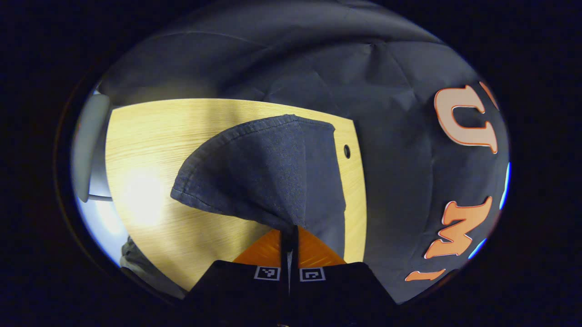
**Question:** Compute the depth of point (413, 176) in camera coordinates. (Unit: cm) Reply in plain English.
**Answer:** Point (413, 176) sits 45.0 centimetres from the camera.

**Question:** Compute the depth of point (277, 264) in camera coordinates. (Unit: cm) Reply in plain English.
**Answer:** Point (277, 264) sits 7.0 centimetres from the camera.

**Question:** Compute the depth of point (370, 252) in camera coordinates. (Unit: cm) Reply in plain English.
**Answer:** Point (370, 252) sits 64.9 centimetres from the camera.

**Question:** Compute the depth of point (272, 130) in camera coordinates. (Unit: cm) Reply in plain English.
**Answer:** Point (272, 130) sits 20.7 centimetres from the camera.

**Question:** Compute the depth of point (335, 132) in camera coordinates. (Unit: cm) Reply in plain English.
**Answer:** Point (335, 132) sits 48.7 centimetres from the camera.

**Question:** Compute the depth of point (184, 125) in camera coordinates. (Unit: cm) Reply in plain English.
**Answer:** Point (184, 125) sits 17.7 centimetres from the camera.

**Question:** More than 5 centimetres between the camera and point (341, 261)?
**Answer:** yes

